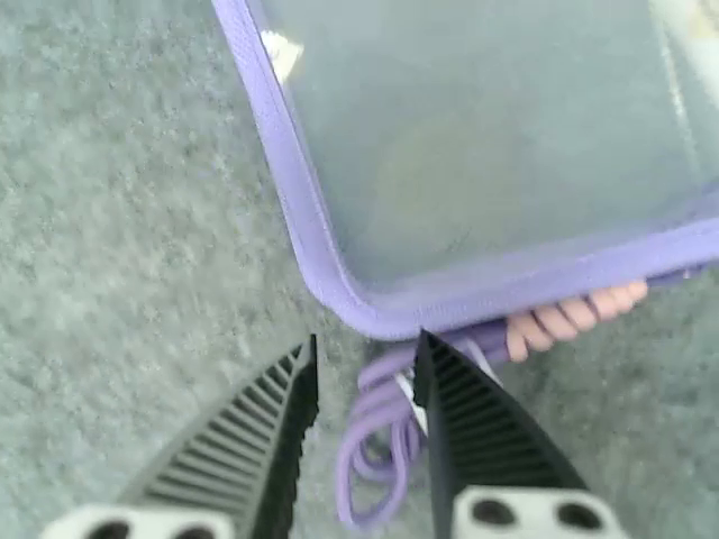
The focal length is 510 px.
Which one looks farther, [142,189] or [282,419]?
[142,189]

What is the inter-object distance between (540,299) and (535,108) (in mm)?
60

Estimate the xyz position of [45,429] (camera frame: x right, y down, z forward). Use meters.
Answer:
(-0.113, 0.058, 0.184)

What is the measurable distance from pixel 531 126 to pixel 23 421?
0.205 m

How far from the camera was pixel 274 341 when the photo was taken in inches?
6.91

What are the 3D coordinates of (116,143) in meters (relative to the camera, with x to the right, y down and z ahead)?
(-0.080, -0.042, 0.169)

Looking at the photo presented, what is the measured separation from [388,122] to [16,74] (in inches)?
4.89

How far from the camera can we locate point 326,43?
0.530 feet

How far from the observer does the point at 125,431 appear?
0.600 ft

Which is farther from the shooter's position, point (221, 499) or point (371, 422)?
point (371, 422)

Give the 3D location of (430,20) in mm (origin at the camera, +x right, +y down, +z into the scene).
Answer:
(23, -78, 159)

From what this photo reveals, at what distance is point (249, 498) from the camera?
0.259ft

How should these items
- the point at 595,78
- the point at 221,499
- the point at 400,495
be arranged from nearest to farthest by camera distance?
1. the point at 221,499
2. the point at 595,78
3. the point at 400,495

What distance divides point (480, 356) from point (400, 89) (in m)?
0.089

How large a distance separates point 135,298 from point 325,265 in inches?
2.71

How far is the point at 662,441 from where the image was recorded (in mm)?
174

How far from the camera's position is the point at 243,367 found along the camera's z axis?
17.8cm

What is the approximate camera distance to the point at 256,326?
0.175m

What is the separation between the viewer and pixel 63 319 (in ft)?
0.585

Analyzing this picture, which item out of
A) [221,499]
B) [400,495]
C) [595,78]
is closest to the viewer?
[221,499]

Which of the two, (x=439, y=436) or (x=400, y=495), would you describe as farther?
(x=400, y=495)

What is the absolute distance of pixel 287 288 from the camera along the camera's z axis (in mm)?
173

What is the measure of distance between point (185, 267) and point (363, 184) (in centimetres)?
6.7
